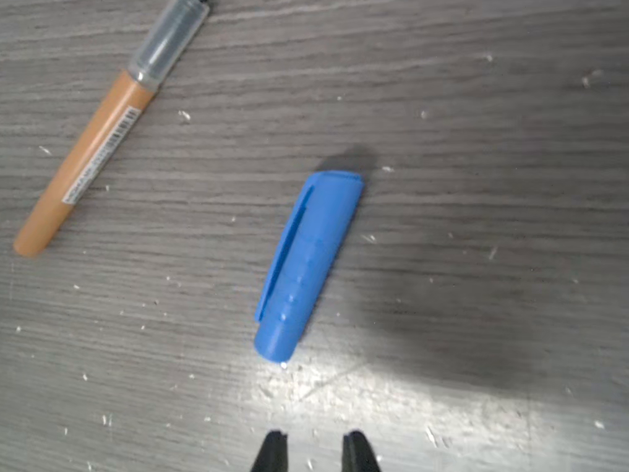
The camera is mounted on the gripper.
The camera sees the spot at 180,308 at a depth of 14.9 cm.
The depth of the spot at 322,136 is 12.4 cm.
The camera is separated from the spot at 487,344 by 11.9 cm.
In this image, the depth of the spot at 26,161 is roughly 16.0 cm.
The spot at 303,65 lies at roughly 12.2 cm from the camera.
